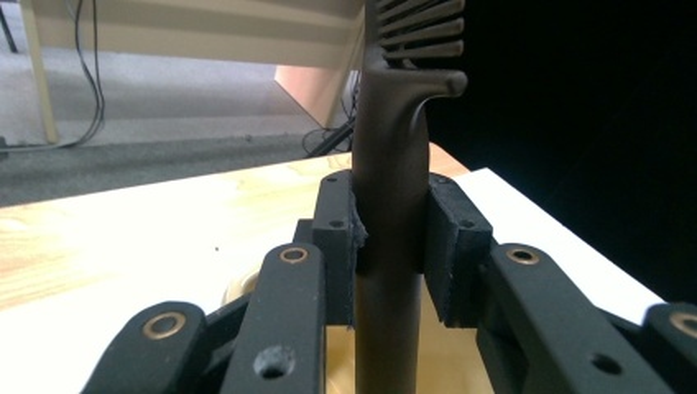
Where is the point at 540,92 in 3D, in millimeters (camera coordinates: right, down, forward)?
(570, -312, 1058)

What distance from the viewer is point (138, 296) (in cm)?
21.6

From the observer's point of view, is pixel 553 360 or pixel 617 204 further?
pixel 617 204

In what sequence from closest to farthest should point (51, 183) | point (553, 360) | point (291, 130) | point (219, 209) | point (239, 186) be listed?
point (553, 360) < point (219, 209) < point (239, 186) < point (51, 183) < point (291, 130)

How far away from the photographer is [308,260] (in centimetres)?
7.2

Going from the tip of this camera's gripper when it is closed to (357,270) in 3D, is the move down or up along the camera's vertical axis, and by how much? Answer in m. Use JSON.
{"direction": "down", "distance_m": 0.019}

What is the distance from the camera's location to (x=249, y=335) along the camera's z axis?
0.173 ft

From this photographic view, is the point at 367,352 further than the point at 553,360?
Yes

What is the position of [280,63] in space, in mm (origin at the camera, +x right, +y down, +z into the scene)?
(-287, -564, 1494)

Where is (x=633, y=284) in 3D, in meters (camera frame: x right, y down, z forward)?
(0.323, 0.099, 0.401)

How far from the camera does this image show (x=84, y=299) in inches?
8.04

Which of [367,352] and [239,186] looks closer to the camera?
[367,352]

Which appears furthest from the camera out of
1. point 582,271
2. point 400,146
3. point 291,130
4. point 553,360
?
point 291,130

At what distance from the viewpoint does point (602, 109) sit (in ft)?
3.116

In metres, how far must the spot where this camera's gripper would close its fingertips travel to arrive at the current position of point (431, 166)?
0.404

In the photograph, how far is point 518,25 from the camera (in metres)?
1.063

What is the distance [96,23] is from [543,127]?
1.362 metres

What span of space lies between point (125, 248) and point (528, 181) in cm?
115.2

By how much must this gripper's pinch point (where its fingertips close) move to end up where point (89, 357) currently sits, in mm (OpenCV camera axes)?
(-143, 81, 71)

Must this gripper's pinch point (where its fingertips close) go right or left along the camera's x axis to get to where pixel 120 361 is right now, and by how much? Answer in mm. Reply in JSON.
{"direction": "left", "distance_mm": 41}

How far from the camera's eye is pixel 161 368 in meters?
0.048

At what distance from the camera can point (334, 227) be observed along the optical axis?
82mm

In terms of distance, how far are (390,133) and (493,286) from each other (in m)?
0.042

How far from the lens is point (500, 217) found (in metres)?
0.423

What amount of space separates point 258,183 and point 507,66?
103.9 cm

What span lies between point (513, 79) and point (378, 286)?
3.916ft

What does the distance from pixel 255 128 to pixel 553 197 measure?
4.037 feet
